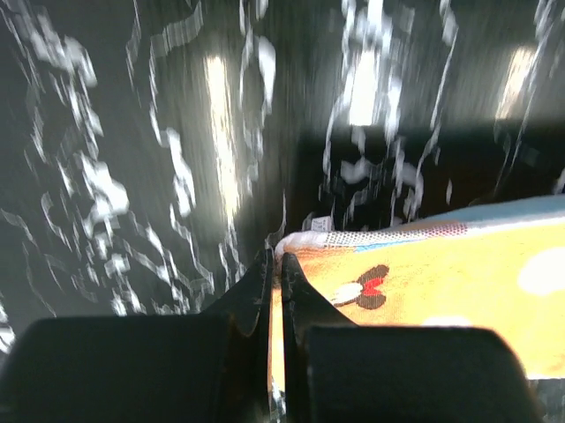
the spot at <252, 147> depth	20.4 cm
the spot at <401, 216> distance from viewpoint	22.5 cm
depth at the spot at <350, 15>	16.6 cm
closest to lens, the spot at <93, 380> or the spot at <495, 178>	the spot at <93, 380>
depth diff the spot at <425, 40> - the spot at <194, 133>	-3.0 cm
